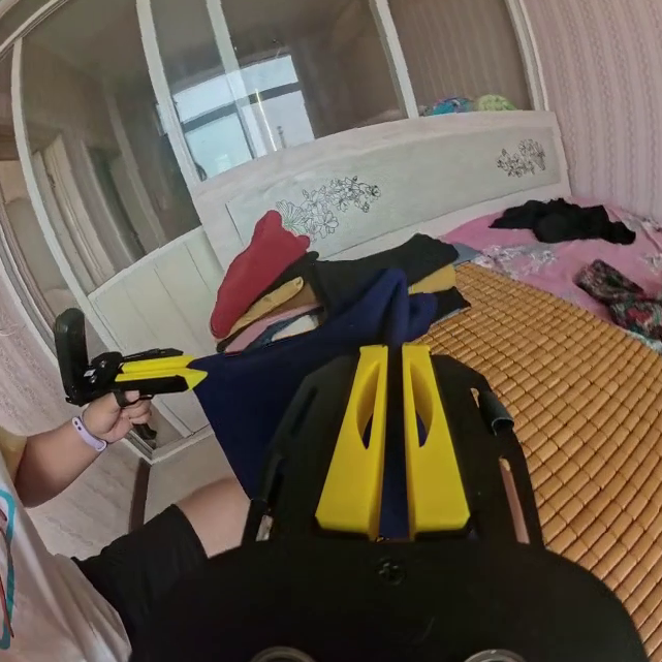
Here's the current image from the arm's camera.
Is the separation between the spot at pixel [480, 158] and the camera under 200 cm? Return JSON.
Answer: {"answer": true}
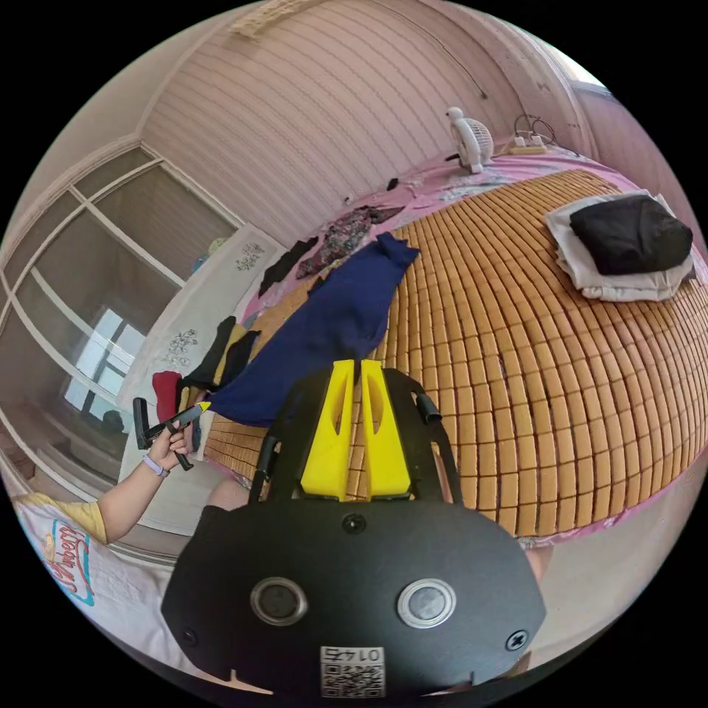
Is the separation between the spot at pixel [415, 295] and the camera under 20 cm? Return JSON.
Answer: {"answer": false}
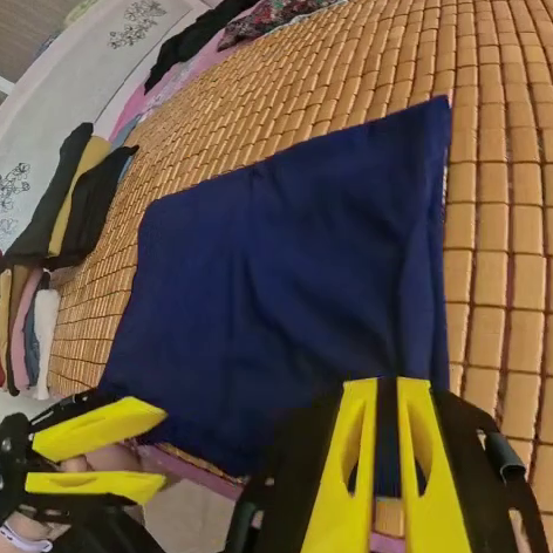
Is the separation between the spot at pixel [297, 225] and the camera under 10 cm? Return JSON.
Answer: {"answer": false}
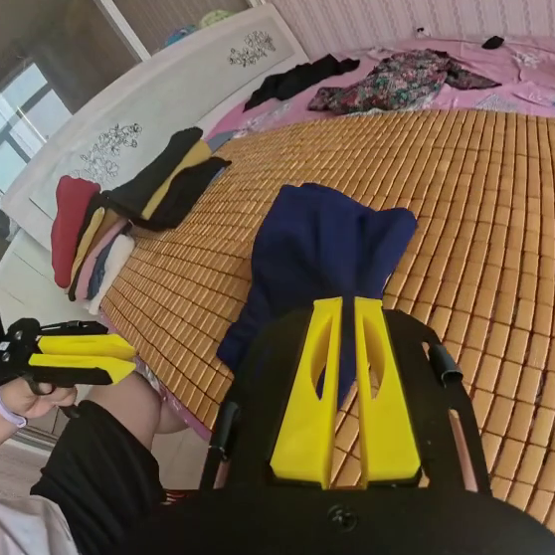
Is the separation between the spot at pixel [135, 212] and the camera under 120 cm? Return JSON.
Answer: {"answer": true}
